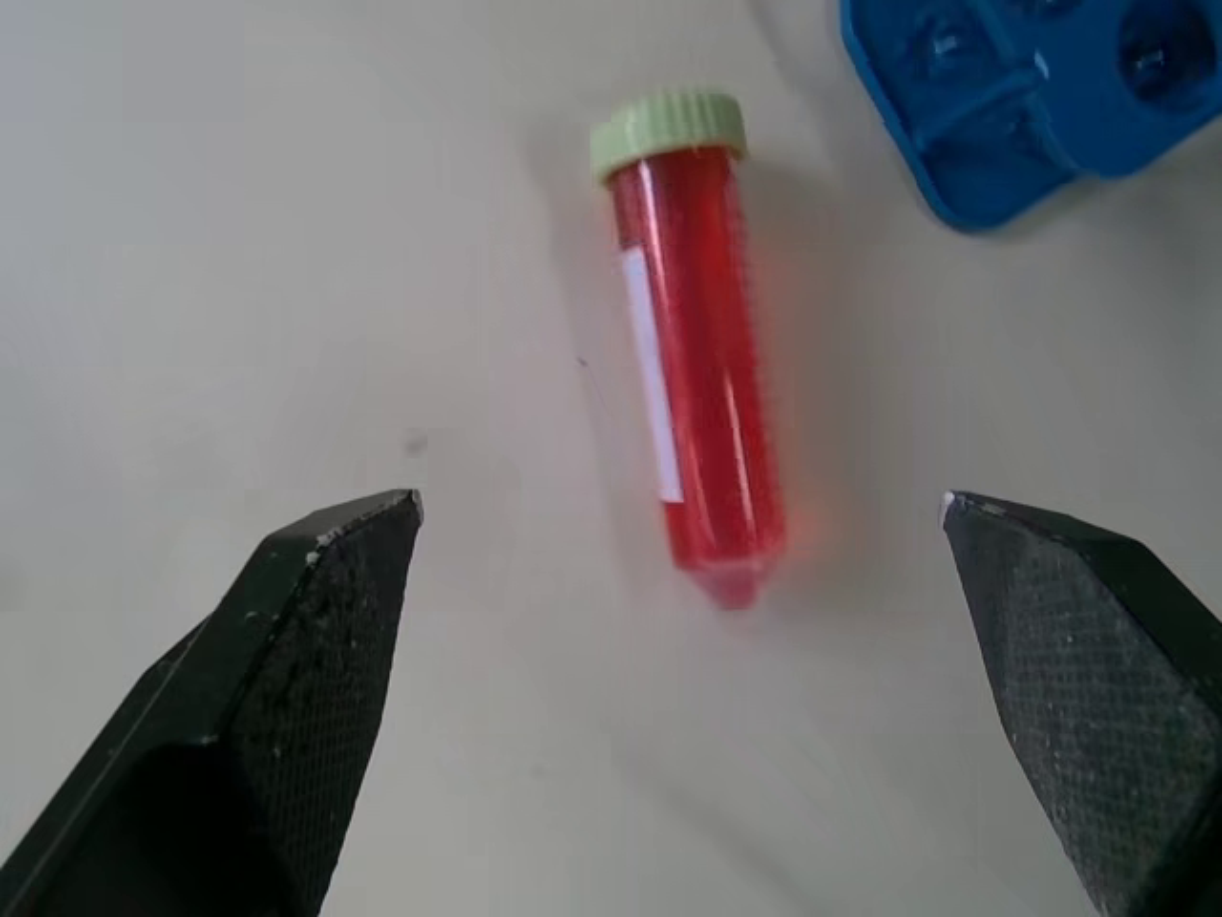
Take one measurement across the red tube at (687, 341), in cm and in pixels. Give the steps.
True size ≈ 11.4 cm
Endpoints: (662, 92), (714, 598)
Size in the image = √((714 - 662)² + (598 - 92)²) = 509 px
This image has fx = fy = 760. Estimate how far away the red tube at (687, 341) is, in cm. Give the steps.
Distance from the camera = focal length × true size / size in the image = 760 × 11.4 / 509 = 17.0 cm
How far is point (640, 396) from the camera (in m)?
0.184
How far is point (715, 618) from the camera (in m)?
0.187
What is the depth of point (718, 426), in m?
0.166
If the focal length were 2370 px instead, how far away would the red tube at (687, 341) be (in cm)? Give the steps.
Distance from the camera = focal length × true size / size in the image = 2370 × 11.4 / 509 = 53.1 cm
